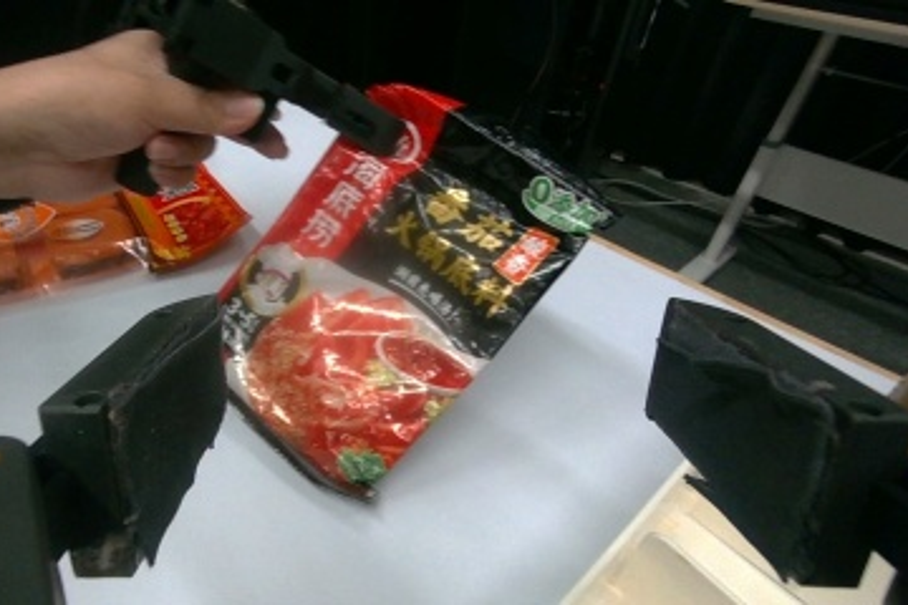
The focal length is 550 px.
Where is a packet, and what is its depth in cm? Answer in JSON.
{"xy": [414, 250], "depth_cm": 28.9}
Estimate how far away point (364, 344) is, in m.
0.288
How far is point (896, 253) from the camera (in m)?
1.697
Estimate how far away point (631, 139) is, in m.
2.155
